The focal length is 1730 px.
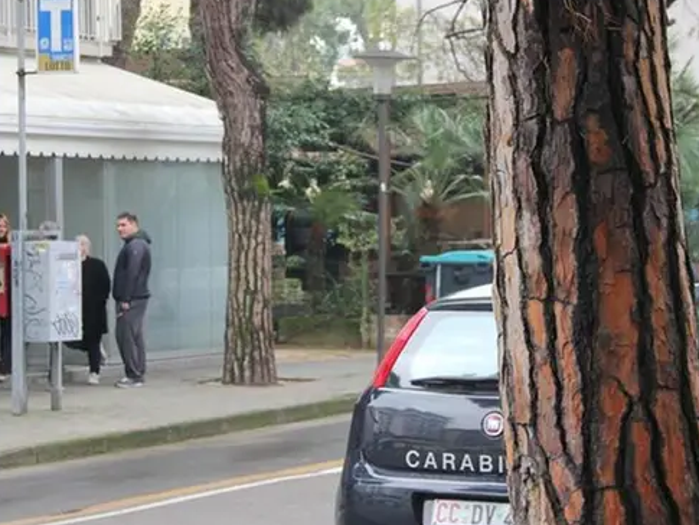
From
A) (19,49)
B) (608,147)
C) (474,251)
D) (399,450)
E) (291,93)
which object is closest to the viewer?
(608,147)

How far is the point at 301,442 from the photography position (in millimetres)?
15542

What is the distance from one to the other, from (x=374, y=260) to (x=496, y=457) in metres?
19.7

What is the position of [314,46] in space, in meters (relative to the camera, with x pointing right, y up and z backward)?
(-1.51, 9.45, -76.31)

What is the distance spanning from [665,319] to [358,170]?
24722 mm

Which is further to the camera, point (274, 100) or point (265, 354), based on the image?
point (274, 100)

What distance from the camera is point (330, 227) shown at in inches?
1067

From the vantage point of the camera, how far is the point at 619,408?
302 centimetres

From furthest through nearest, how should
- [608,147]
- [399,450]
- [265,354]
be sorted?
1. [265,354]
2. [399,450]
3. [608,147]

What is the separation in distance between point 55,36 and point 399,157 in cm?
1313

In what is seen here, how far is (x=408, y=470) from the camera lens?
7.49 m

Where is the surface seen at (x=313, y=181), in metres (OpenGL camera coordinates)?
(-0.57, 1.30, -27.70)

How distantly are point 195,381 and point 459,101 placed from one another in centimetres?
1020

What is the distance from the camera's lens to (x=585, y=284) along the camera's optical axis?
302 centimetres

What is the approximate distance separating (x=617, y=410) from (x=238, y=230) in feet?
53.2

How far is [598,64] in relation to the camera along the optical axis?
3.02 metres

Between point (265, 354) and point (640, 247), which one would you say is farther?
point (265, 354)

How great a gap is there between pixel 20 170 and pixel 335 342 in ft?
35.8

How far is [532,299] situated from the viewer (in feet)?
10.1

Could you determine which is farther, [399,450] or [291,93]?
[291,93]

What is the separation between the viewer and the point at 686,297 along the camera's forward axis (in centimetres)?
308

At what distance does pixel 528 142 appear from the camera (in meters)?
3.07

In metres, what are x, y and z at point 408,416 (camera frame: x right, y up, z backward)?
(0.26, -0.67, -7.57)
